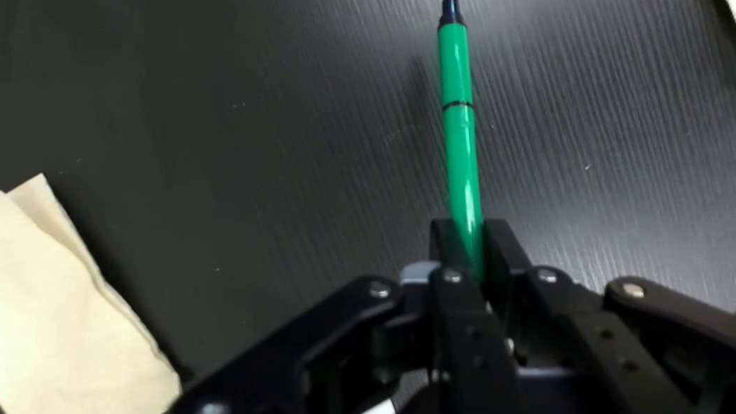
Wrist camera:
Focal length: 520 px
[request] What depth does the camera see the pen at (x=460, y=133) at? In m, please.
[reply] 0.177 m
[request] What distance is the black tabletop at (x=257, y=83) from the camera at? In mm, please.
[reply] 294 mm
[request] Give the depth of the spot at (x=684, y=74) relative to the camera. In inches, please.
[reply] 11.3 in
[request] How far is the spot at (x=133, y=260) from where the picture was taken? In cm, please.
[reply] 32.0 cm
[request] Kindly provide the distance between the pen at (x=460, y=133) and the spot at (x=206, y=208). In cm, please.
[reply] 18.8 cm
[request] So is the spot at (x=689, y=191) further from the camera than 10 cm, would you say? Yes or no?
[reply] yes
